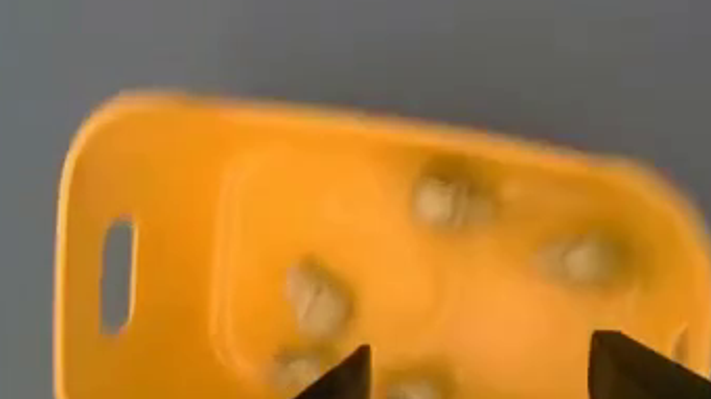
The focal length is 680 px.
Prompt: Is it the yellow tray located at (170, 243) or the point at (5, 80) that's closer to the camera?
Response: the yellow tray located at (170, 243)

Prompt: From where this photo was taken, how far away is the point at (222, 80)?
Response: about 23.3 centimeters

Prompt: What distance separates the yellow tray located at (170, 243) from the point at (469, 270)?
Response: about 9.1 centimeters

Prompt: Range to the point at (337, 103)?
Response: about 21.7 centimeters

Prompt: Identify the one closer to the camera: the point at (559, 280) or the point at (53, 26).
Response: the point at (559, 280)

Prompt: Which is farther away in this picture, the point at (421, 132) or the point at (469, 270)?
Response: the point at (469, 270)

